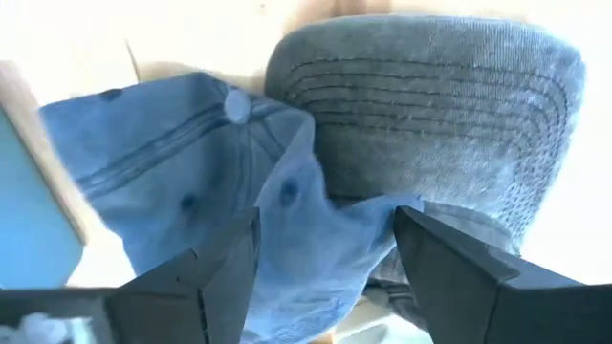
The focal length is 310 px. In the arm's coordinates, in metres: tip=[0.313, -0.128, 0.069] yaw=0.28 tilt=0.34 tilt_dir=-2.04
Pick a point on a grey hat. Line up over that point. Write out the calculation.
Grey hat: pixel (441, 96)
Spot straight below the gripper: (353, 145)
Offset right in the picture ~ 0.036 m
Offset up in the picture ~ 0.027 m
Picture right, in the arm's axes = (cos(yaw), sin(yaw)) = (cos(0.28), sin(0.28)) = (0.961, 0.276)
Picture up, in the arm's axes = (-sin(yaw), cos(yaw)) = (-0.276, 0.961)
Move = offset right * picture right + offset up * picture up = 0.036 * (0.961, 0.276) + 0.027 * (-0.276, 0.961) = (0.027, 0.036) m
Target = tip + move = (0.313, -0.128) + (0.027, 0.036) = (0.340, -0.092) m
Length of the move = sqrt(0.027**2 + 0.036**2) = 0.045 m
Lined up before moving (within 0.02 m)? 0.045 >= 0.02, so no
